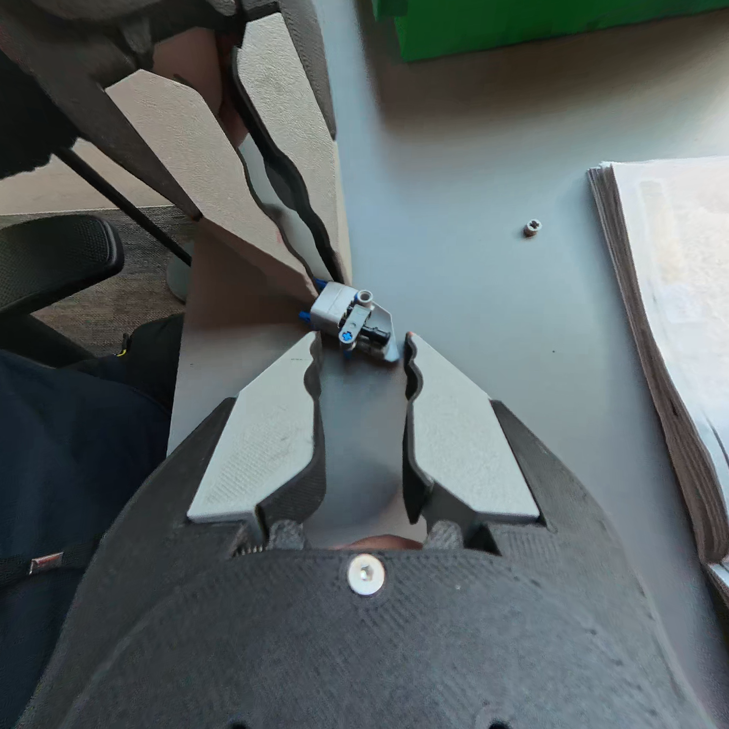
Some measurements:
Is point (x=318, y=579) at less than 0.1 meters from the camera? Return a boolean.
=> True
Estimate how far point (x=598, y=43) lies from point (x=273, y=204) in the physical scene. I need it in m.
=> 0.228 meters.
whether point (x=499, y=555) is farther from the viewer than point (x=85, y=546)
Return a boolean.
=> False
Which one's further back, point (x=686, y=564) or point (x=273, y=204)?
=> Point (x=273, y=204).
